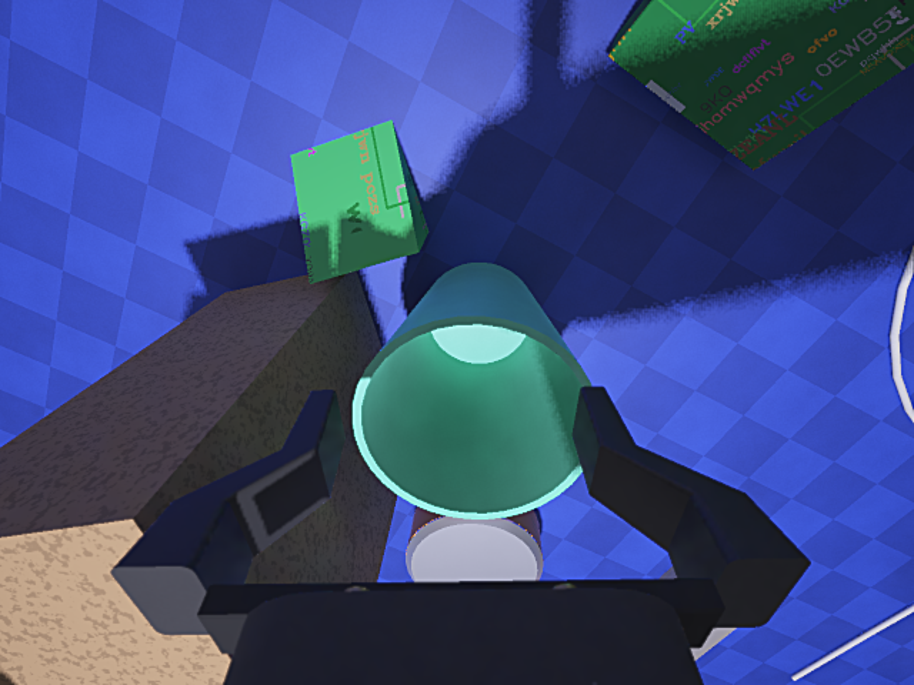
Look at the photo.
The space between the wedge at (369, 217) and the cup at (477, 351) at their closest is 0.017 m.
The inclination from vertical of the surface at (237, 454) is 0 degrees.
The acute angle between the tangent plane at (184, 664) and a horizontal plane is 0 degrees.
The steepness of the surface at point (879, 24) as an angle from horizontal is 39 degrees.
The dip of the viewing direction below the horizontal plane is 64 degrees.
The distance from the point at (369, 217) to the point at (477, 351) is 0.093 m.
